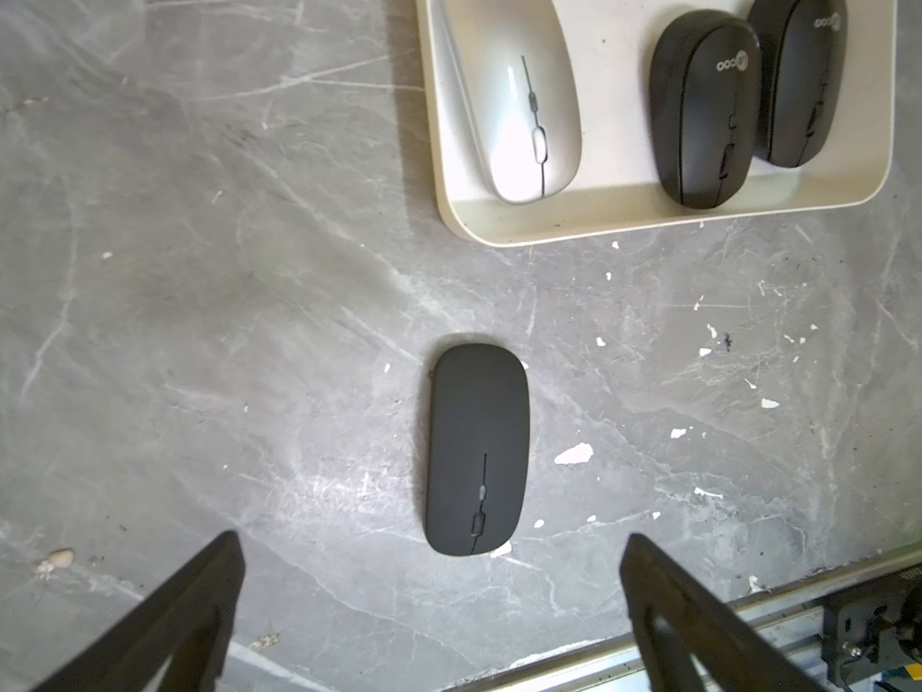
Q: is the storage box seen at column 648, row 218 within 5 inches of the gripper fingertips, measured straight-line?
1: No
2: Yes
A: 1: No
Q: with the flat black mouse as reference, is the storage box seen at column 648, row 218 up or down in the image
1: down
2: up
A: 2: up
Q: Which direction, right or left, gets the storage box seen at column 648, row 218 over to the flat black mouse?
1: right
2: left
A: 2: left
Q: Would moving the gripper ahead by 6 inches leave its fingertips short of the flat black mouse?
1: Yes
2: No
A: 2: No
